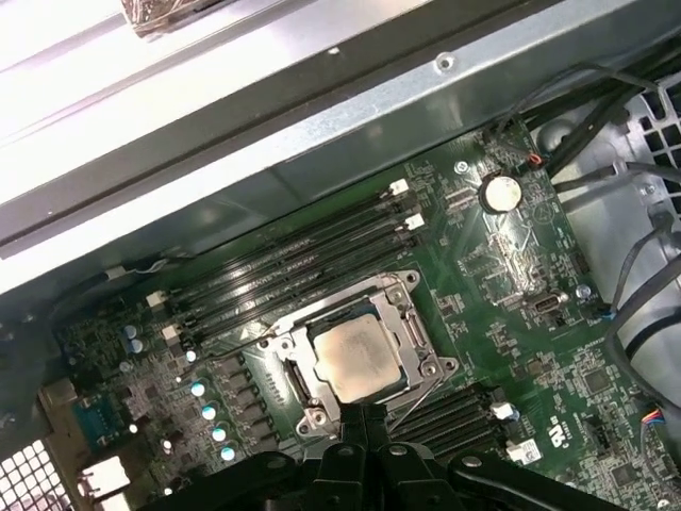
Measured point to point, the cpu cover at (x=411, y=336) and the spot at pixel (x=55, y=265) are 18.3 cm apart.
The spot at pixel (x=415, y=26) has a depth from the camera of 9.4 cm.
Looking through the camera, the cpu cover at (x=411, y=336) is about 24.0 cm away.
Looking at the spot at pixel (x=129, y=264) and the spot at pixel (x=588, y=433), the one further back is the spot at pixel (x=588, y=433).
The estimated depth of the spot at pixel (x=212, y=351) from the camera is 24.9 cm.
